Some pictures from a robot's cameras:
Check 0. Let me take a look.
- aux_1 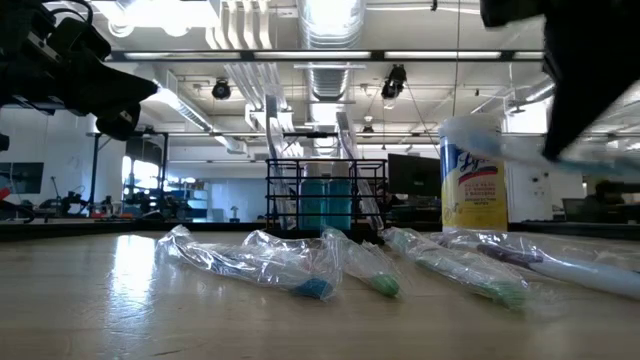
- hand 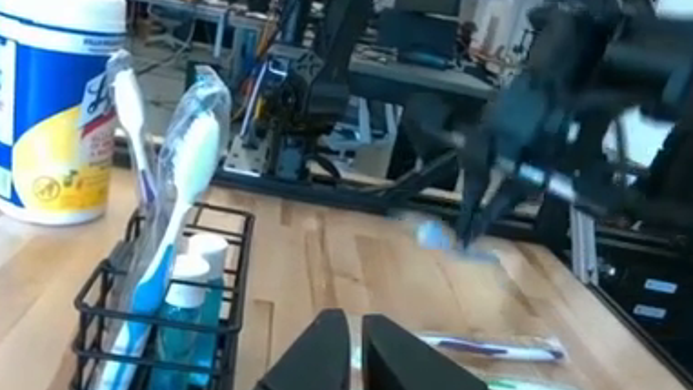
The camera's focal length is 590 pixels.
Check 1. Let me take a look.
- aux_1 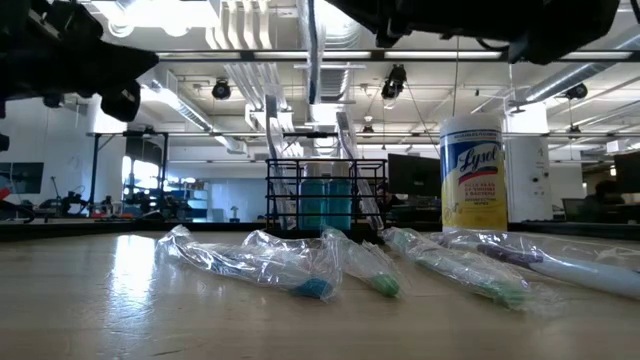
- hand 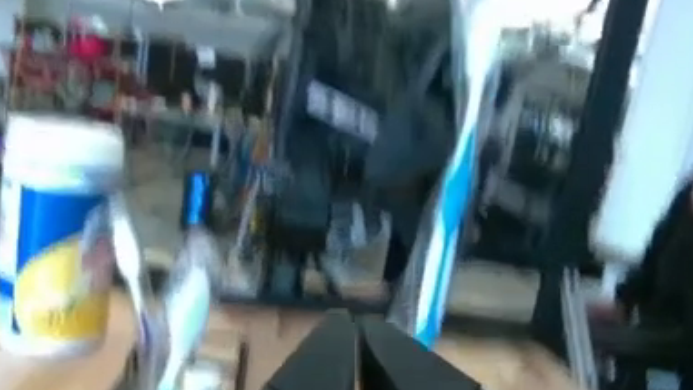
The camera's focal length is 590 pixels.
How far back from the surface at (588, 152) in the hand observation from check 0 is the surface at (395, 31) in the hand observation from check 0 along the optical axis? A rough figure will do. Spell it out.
Seventy-six centimetres
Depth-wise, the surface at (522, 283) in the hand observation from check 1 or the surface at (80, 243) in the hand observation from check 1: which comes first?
The surface at (80, 243) in the hand observation from check 1
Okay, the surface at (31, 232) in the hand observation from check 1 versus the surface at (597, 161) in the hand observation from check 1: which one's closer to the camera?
The surface at (31, 232) in the hand observation from check 1
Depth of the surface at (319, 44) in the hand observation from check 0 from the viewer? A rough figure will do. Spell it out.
Sixty-eight centimetres
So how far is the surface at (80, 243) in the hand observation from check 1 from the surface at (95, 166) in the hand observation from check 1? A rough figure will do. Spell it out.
Seven centimetres
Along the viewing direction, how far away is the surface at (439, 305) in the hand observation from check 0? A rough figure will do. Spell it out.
Fifty-three centimetres
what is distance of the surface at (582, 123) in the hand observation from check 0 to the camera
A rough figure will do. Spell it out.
Forty-five centimetres
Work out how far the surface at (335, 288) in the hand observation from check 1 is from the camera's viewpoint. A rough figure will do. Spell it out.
Seventy-six centimetres
